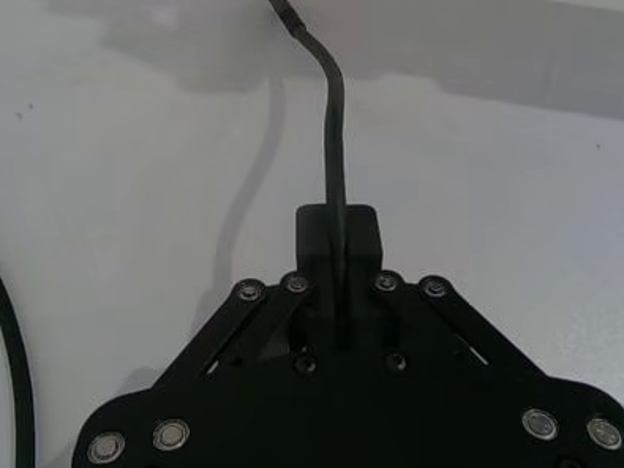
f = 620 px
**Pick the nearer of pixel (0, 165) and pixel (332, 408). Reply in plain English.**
Pixel (332, 408) sits closer.

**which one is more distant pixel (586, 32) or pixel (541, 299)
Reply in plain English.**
I'd go with pixel (586, 32).

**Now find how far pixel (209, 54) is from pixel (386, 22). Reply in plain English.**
Around 7.2cm, point to point.

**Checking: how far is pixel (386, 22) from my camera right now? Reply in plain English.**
I'd estimate 24.2cm.

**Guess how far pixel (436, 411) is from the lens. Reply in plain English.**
10.9cm, roughly.

